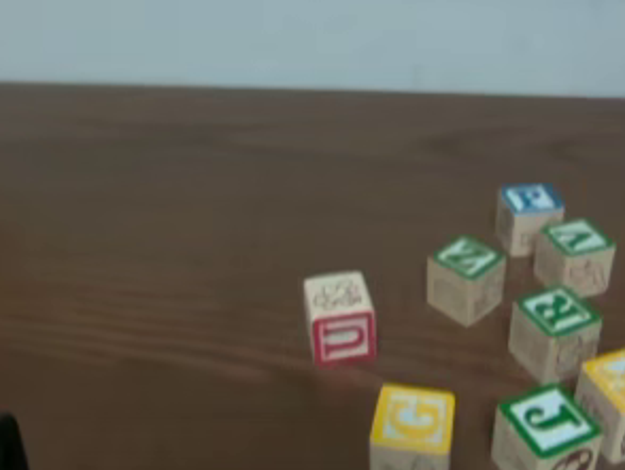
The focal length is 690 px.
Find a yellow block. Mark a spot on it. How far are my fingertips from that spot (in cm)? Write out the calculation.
Where the fingertips would meet: pixel (346, 454), depth: about 9.5 cm
Yellow block: pixel (413, 424), depth: about 26.3 cm
Ahead = object depth - fingertip depth = 26.3 - 9.5 = 16.8 cm
Right of the fingertips: about 2.4 cm
Down from the fingertips: about 4.8 cm
Distance = sqrt(ahead^2 + right^2 + down^2) = sqrt(16.8^2 + 2.4^2 + 4.8^2) = 17.6 cm
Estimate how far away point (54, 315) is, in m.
0.370
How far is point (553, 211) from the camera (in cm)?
38.6
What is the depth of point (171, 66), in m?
0.634
